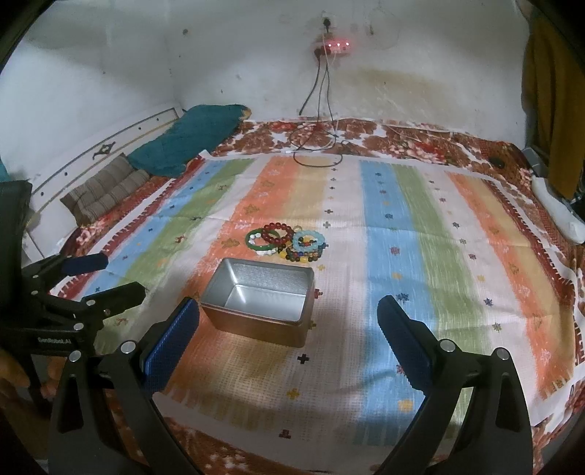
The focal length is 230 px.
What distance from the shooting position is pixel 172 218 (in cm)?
56.5

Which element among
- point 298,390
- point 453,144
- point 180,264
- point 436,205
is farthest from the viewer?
point 453,144

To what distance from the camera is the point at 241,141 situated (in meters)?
0.97

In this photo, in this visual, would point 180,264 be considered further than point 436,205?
No

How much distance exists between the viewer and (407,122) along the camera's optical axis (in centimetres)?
89.9

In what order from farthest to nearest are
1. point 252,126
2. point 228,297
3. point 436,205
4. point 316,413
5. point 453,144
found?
point 252,126 → point 453,144 → point 436,205 → point 228,297 → point 316,413

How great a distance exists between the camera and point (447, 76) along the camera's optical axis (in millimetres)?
667

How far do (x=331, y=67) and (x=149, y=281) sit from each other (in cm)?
112.2

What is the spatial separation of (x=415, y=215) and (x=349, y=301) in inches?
12.02

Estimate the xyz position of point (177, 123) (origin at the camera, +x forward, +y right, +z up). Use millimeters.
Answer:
(942, -592, 597)

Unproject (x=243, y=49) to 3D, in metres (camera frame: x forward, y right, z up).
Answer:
(0.846, -0.254, 0.995)

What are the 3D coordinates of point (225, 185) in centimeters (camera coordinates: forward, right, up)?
(67.0, -20.7, 16.7)

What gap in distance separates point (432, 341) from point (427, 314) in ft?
0.94

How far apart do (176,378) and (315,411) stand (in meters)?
0.19

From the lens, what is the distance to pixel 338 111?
982 millimetres

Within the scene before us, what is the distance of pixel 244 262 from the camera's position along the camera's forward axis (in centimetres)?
33.7

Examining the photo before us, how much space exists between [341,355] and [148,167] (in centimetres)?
99.5

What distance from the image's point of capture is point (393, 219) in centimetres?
48.0

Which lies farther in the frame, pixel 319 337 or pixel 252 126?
pixel 252 126

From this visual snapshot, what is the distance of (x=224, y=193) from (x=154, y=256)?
11.05 inches

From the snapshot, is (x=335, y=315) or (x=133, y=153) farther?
(x=133, y=153)

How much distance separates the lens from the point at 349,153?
2.655ft

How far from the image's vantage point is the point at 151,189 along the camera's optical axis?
732 millimetres
